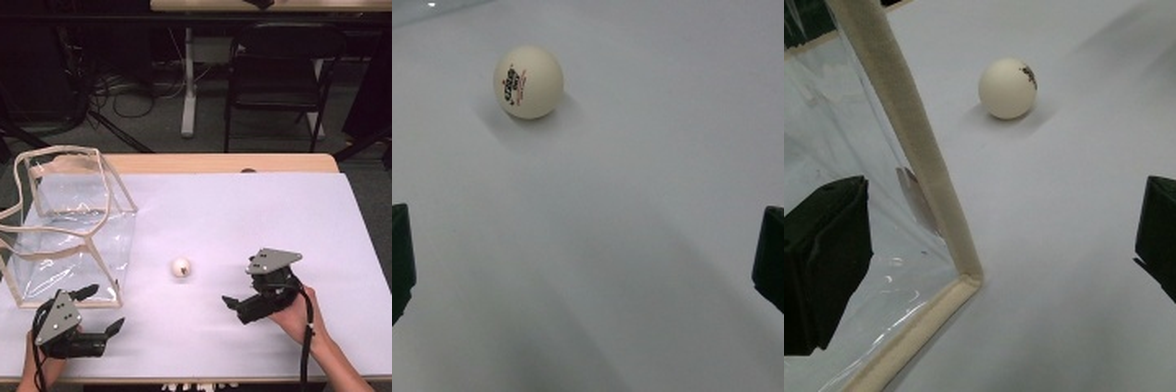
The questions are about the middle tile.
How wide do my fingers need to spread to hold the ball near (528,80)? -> Roughly 0.037 metres.
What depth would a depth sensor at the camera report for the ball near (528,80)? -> Roughly 0.185 metres.
